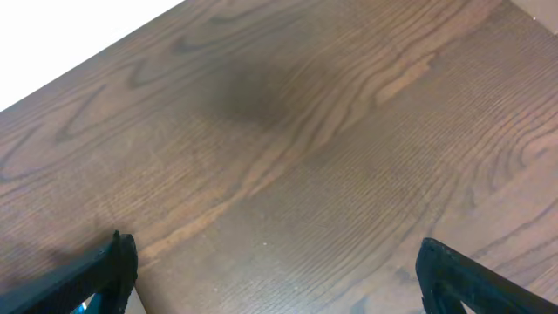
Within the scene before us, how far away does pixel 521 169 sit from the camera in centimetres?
36.5

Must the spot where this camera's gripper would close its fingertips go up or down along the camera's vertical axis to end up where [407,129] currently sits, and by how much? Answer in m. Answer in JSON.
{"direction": "up", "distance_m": 0.071}

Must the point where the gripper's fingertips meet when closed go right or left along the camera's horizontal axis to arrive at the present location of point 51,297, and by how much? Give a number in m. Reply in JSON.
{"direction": "left", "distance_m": 0.050}

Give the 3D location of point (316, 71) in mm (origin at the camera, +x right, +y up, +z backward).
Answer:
(60, 127, -428)

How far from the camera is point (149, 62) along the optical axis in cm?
45.5

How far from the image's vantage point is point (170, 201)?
388mm

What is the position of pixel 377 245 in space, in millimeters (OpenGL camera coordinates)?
(127, -112, -352)

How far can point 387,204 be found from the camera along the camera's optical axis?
1.197 feet

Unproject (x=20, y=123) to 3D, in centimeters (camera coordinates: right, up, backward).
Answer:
(-40.3, 5.1, -44.1)

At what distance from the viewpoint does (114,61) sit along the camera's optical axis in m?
0.461

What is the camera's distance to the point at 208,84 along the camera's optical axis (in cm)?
43.6

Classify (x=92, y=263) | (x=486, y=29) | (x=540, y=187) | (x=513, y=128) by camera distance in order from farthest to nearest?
(x=486, y=29) → (x=513, y=128) → (x=540, y=187) → (x=92, y=263)

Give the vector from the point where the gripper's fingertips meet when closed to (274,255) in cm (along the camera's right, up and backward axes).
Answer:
(-0.3, -9.1, -26.3)

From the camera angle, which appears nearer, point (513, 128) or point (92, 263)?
point (92, 263)

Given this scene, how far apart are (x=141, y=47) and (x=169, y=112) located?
13.5 centimetres

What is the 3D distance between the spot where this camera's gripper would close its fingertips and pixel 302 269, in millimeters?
279

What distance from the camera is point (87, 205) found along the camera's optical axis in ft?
1.297

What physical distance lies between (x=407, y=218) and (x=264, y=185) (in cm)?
18.9

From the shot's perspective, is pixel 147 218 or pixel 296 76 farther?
pixel 296 76

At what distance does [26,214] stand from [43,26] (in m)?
0.263

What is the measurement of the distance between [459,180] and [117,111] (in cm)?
50.1

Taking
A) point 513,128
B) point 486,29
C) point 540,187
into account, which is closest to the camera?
point 540,187

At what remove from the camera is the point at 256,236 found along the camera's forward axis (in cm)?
36.6

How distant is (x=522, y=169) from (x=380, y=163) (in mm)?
182

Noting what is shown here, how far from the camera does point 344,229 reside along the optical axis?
36.0 cm

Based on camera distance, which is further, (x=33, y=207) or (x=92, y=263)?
(x=33, y=207)

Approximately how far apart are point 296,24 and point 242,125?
191mm
